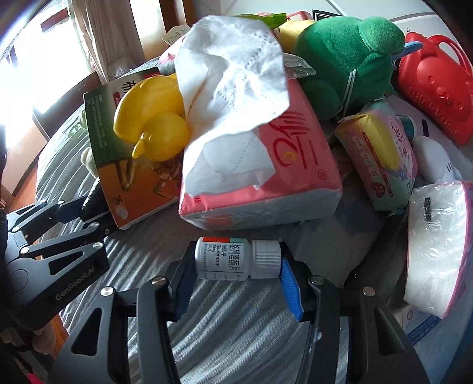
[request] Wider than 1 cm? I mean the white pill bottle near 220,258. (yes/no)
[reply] Yes
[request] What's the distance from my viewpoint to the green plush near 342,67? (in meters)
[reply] 0.111 m
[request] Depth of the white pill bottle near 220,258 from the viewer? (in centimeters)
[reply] 9.9 cm
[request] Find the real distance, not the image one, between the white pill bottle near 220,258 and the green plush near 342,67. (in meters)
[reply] 0.188 m
